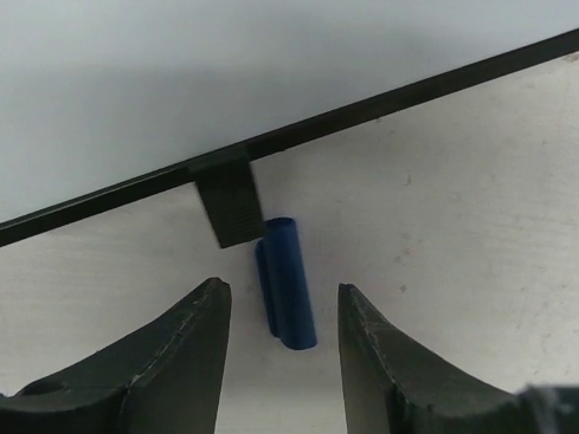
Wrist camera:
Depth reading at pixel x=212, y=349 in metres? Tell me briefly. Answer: Maybe 0.122 metres.
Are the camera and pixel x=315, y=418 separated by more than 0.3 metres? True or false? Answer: false
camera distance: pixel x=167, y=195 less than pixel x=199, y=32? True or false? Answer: false
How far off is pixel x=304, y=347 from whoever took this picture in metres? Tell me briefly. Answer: 0.163 metres from the camera.
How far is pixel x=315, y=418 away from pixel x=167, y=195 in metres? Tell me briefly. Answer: 0.095 metres
